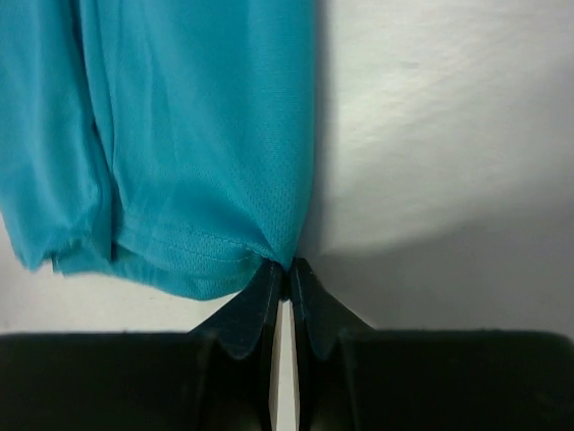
Prompt: Give the depth of the spot at (x=243, y=301) relative to the camera.
(A) 6.4 centimeters
(B) 23.2 centimeters
(C) 15.1 centimeters
(D) 9.8 centimeters
Response: D

Prompt: Camera-to-spot at (x=42, y=128) range?
(A) 19.0 centimeters
(B) 13.3 centimeters
Response: A

Prompt: Along the viewing direction, how far away is the spot at (x=90, y=68)?
(A) 17.9 centimeters
(B) 37.9 centimeters
Response: A

Prompt: What's the length of the vector from the spot at (x=345, y=90) to the spot at (x=563, y=9)?
(A) 5.7 centimeters
(B) 3.5 centimeters
(C) 9.3 centimeters
Response: A

Prompt: Tell me if the spot at (x=345, y=90) is nearer to the camera than 19 centimeters.
(A) No
(B) Yes
Response: B

Prompt: From the camera, how far is the spot at (x=551, y=58)?
(A) 15.7 centimeters
(B) 9.3 centimeters
(C) 5.5 centimeters
(D) 26.4 centimeters
Response: B

Prompt: If you stretched a string from the spot at (x=243, y=301) straight to the spot at (x=551, y=58), how long would it be?
(A) 9.4 centimeters
(B) 6.1 centimeters
(C) 14.3 centimeters
(D) 21.9 centimeters
Response: A

Prompt: Is it the case that the spot at (x=563, y=9) lies farther from the camera than the spot at (x=493, y=231)?
(A) No
(B) Yes
Response: A

